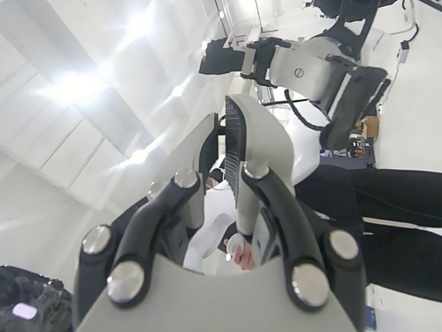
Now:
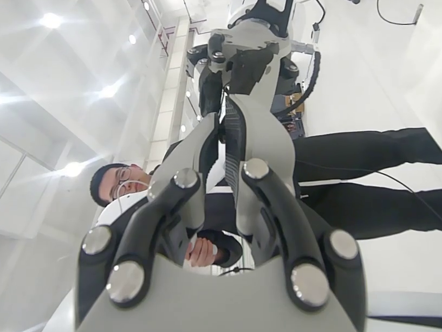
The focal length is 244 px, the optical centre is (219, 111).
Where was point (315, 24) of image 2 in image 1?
[404, 42]
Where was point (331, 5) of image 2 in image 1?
[428, 22]
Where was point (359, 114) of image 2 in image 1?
out of view
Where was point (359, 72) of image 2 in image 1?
out of view
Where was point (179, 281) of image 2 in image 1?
on the gripper
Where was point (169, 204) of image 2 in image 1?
on the gripper
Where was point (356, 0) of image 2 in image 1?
out of view
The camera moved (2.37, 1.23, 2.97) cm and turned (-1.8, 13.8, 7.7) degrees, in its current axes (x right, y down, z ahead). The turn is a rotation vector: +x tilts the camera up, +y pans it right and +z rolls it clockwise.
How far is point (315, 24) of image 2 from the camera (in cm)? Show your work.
Same point in image 1: (404, 42)
Lens distortion: small
Corrected for the turn = (404, 42) rotated by (1.8, -13.8, -7.7) degrees = (316, 25)
Parallax in x = 316 - 315 = 1 px, too small to triangulate
Estimated depth ≈ 328.0 cm
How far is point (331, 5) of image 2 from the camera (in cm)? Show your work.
Same point in image 1: (428, 22)
Lens distortion: small
Corrected for the turn = (428, 22) rotated by (1.8, -13.8, -7.7) degrees = (332, 7)
Parallax in y = 7 - 5 = 2 px, too small to triangulate
Estimated depth ≈ 266.2 cm
